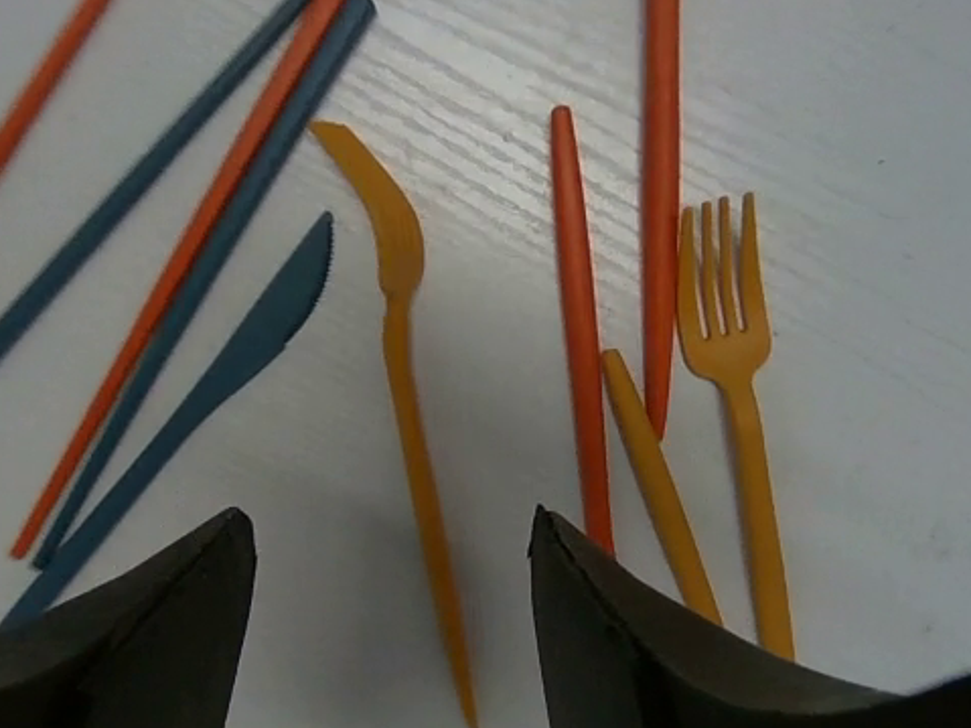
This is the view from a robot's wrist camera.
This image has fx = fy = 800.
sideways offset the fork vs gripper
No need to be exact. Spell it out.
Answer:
Nine centimetres right
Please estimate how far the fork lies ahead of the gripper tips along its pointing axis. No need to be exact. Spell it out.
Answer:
Eight centimetres
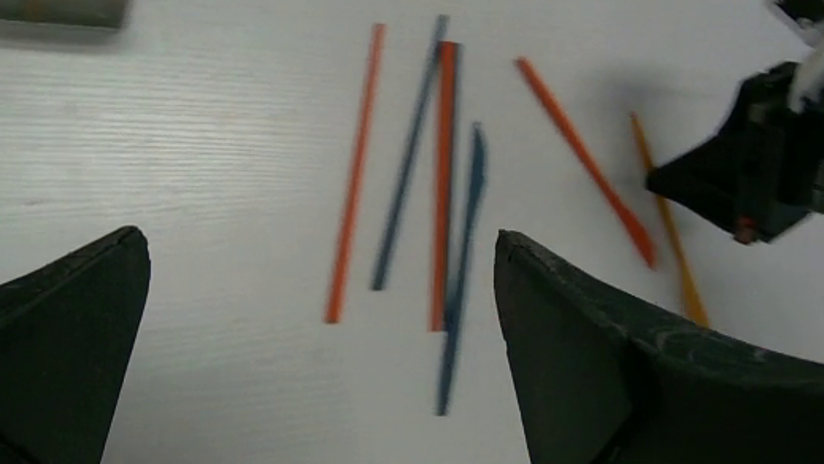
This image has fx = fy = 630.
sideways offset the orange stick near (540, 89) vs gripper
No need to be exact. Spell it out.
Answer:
Fifteen centimetres right
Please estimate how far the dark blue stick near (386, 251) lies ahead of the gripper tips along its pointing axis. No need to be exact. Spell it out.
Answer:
Twelve centimetres
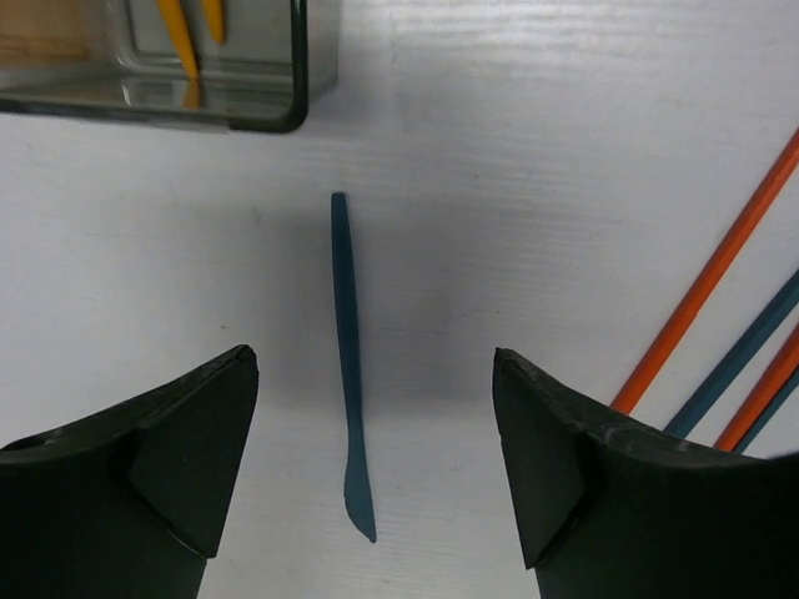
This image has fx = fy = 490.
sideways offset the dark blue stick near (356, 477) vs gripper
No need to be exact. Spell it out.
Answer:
One centimetre left
